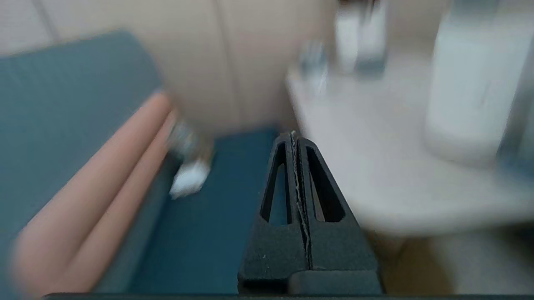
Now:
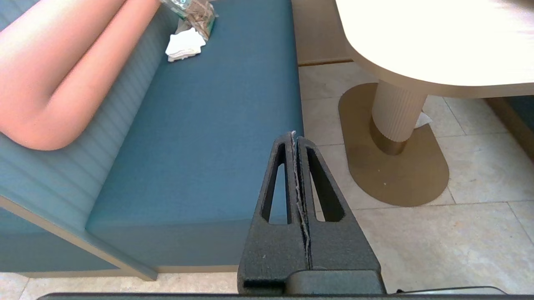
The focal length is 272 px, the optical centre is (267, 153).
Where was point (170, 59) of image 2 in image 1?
[173, 197]
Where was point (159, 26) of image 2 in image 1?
[165, 169]
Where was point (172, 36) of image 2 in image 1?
[175, 176]
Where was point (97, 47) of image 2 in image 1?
[116, 201]
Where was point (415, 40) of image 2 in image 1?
[375, 192]
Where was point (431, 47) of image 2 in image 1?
[388, 198]
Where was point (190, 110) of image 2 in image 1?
[193, 246]
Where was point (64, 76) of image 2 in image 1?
[88, 232]
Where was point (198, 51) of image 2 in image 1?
[198, 188]
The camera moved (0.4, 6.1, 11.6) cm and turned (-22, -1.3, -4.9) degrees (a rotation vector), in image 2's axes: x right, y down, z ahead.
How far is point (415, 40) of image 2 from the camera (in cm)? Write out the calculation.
Match in image 1: (375, 192)
Lens distortion: small
Without the rotation = (375, 192) rotated by (22, 1.3, 4.9) degrees = (384, 96)
Shift in y = 96 − 40 = 56 px
Pixels from centre = 96 − 153 = -57 px
Depth = (focal length × move down − pixels from centre × move ahead) / shift = (272 × 6.1 − (-57) × 11.6) / 56 = (1659.2 − (-661.2)) / 56 = 2320.4 / 56 = 41.4 cm
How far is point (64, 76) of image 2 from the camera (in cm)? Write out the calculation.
Match in image 1: (88, 232)
Lens distortion: small
Without the rotation = (88, 232) rotated by (22, 1.3, 4.9) degrees = (100, 110)
Shift in x = 100 − 64 = 36 px
Pixels from centre = 100 − 267 = -167 px
Depth = (focal length × move right − pixels from centre × move ahead) / shift = (272 × 0.4 − (-167) × 11.6) / 36 = (108.8 − (-1937.2)) / 36 = 2046 / 36 = 56.8 cm
